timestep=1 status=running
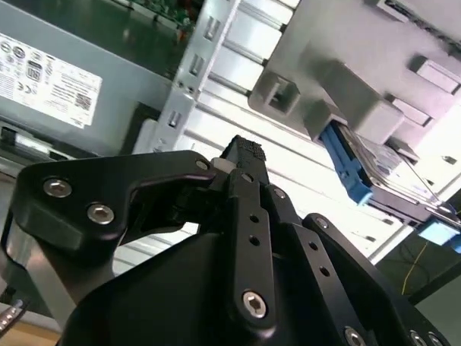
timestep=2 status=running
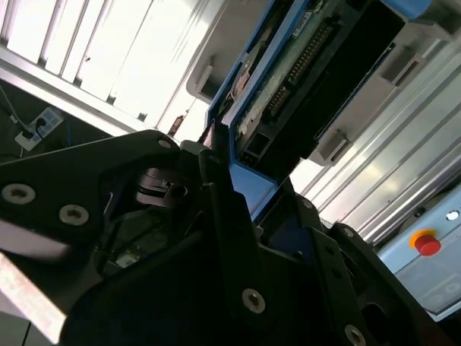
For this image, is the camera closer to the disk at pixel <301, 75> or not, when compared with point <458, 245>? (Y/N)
Y.
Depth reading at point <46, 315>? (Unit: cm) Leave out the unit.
6.1
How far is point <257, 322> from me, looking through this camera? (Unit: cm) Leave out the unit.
6.2
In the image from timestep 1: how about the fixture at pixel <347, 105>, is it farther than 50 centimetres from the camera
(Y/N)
N.
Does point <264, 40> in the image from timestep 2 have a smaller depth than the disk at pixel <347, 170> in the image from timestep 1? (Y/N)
Y.
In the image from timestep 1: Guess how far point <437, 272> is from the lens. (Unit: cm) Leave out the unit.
166.6
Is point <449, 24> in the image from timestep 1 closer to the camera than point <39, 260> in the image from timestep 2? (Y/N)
N.
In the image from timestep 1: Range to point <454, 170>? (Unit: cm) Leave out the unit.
40.7
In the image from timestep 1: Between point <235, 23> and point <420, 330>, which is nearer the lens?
point <420, 330>
